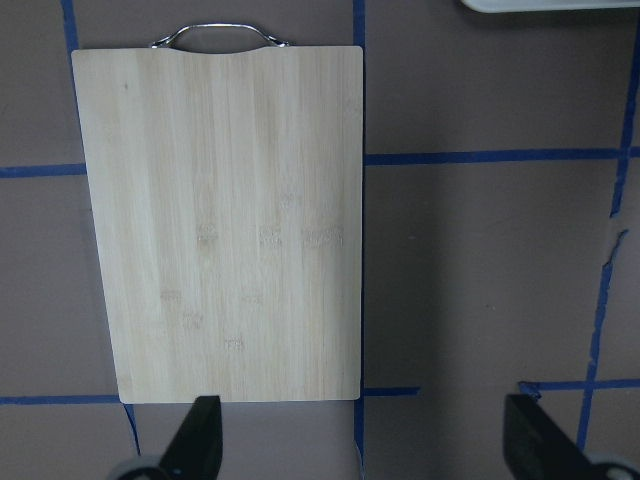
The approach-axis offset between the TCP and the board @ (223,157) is 25.6 cm.
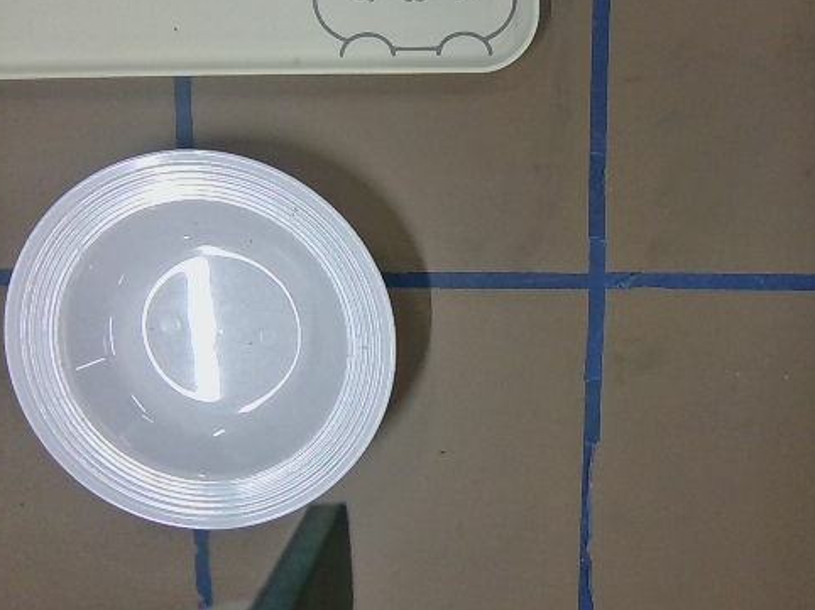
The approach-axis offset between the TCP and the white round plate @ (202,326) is 30.9 cm.
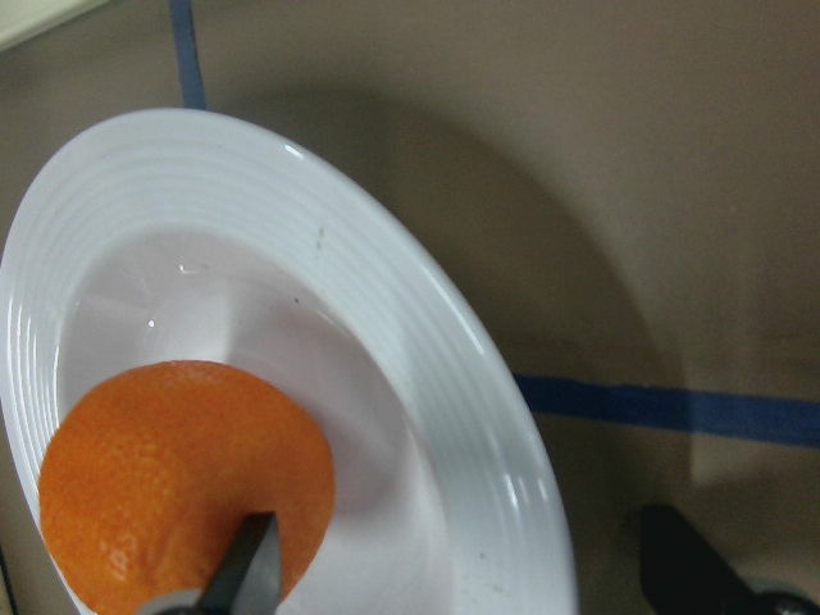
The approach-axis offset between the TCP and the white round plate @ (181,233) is 1.9 cm.
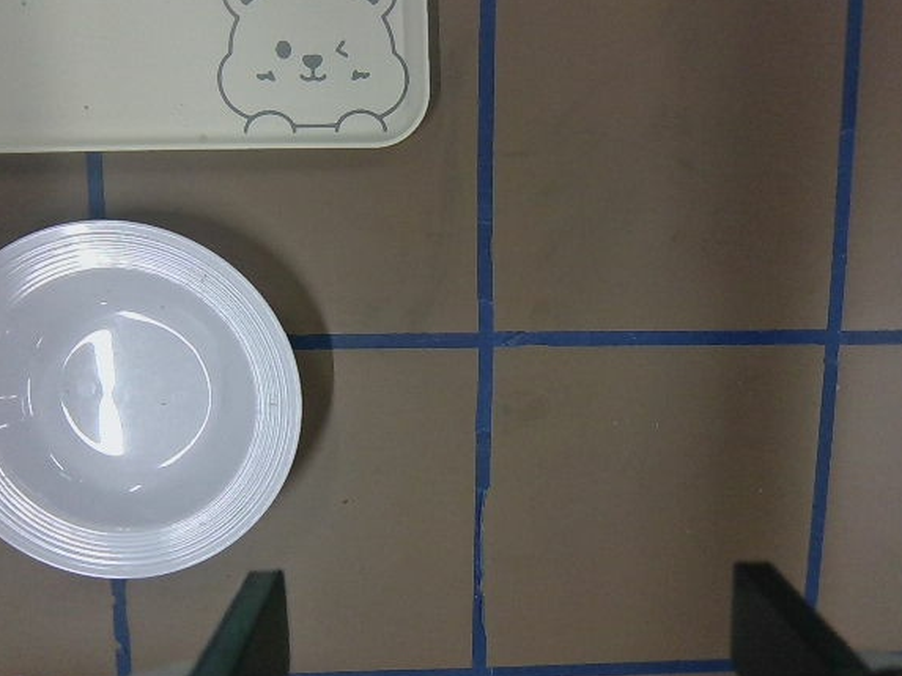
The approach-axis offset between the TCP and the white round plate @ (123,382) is 30.6 cm.
